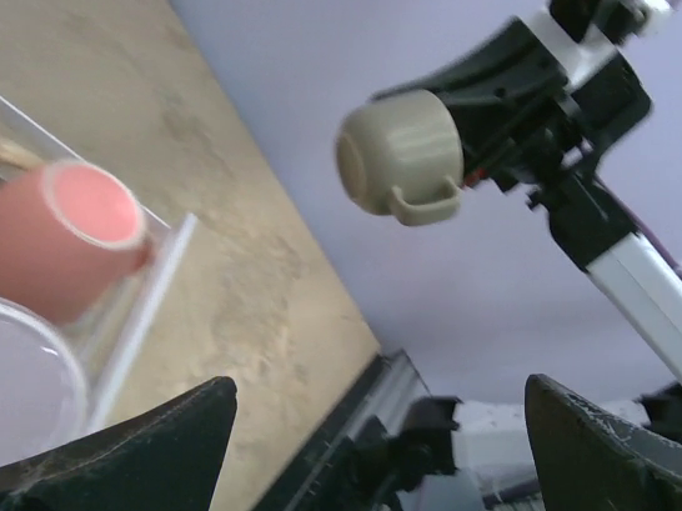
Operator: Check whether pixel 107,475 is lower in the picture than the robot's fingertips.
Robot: Yes.
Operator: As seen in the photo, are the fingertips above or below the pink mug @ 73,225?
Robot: The fingertips appear below the pink mug @ 73,225 in the photo.
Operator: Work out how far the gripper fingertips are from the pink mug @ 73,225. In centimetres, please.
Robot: 20.6 cm, roughly.
